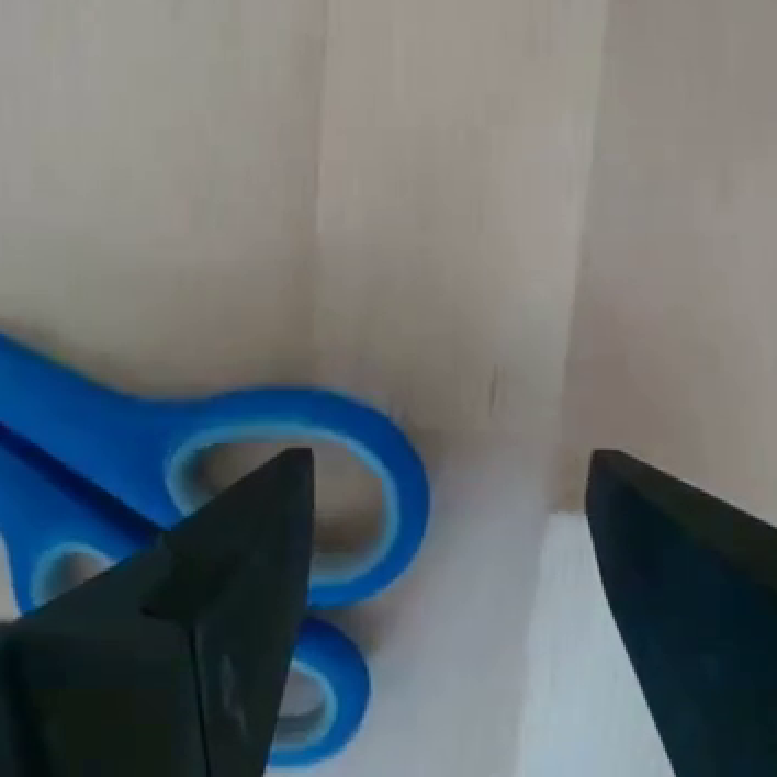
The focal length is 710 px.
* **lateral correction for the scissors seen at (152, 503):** left
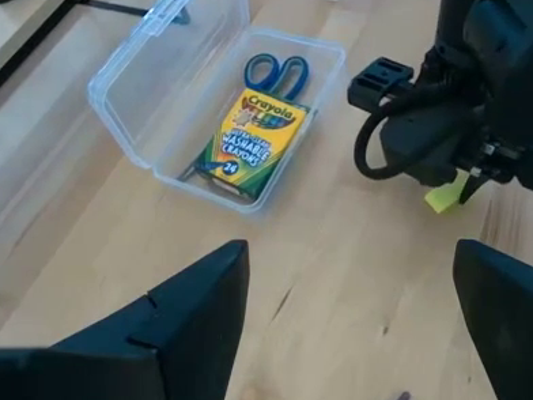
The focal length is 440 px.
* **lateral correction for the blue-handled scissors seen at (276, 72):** left
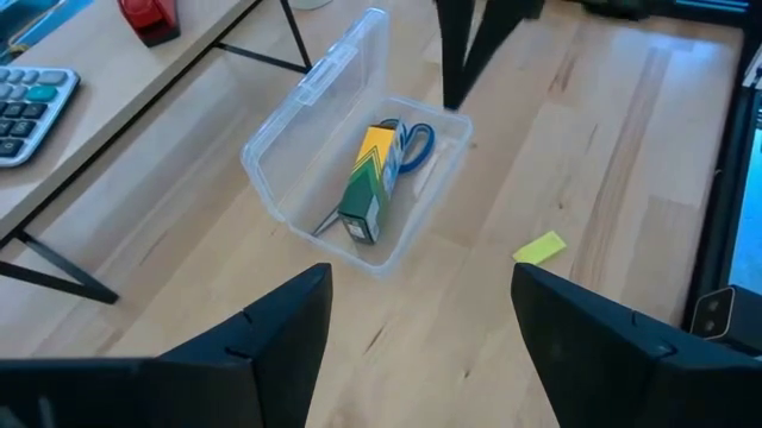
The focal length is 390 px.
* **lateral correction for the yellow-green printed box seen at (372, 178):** left
